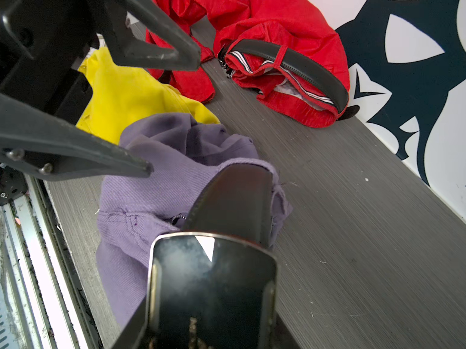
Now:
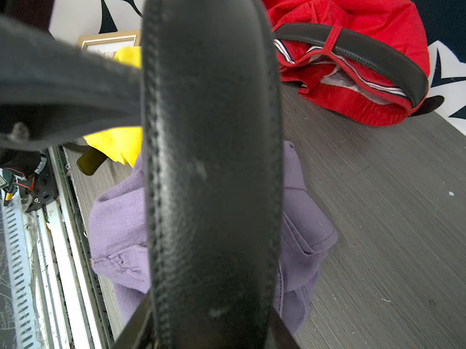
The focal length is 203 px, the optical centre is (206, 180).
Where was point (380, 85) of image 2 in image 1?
[316, 95]
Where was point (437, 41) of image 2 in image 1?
[356, 64]
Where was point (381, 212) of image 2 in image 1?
[320, 195]
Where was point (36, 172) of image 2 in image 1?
[1, 166]
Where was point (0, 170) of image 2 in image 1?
out of view
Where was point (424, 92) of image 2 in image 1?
[346, 102]
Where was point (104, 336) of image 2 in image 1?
[84, 321]
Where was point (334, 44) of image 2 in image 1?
[282, 59]
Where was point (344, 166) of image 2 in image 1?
[293, 160]
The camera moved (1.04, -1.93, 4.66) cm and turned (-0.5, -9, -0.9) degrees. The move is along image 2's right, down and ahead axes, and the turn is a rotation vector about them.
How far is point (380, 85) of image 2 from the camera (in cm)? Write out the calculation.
Match in image 1: (316, 95)
Lens distortion: small, but non-square pixels can throw off triangulation
Estimated depth ~ 30.1 cm
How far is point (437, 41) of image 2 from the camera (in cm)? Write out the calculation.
Match in image 1: (356, 64)
Lens distortion: small, but non-square pixels can throw off triangulation
Estimated depth ~ 37.4 cm
